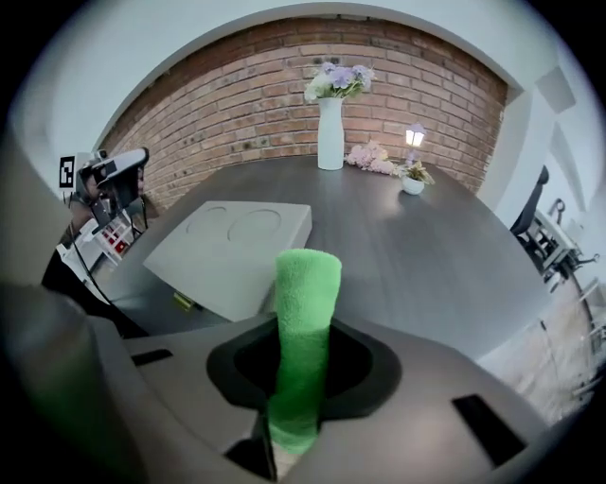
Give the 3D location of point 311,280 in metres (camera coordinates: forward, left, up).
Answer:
(0.089, -0.003, -0.024)

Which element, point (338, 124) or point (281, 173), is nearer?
point (338, 124)

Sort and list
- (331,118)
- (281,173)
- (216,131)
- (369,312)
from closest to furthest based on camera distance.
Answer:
1. (369,312)
2. (331,118)
3. (281,173)
4. (216,131)

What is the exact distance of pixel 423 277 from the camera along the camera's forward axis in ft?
0.531

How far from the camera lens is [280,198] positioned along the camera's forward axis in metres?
0.342

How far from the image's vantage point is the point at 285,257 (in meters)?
0.097

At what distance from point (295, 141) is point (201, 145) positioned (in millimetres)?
553

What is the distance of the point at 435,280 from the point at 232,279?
257 millimetres

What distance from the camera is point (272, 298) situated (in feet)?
0.405

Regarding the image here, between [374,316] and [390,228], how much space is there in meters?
0.166

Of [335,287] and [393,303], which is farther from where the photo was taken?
[393,303]

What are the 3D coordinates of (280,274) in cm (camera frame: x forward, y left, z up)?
(9.6, 1.7, -2.2)

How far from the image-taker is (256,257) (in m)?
0.151

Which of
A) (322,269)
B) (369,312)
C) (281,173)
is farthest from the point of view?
(281,173)

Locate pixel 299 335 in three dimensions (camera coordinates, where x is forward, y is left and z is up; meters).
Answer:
(0.076, 0.004, -0.056)

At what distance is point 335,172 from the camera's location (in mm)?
449

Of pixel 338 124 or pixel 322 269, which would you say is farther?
pixel 338 124

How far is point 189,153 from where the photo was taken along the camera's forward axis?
640 millimetres

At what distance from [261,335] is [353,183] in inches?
16.18

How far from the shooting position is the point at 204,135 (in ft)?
1.887

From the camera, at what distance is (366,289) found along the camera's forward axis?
6.40 inches

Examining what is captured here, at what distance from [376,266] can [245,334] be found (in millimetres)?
178
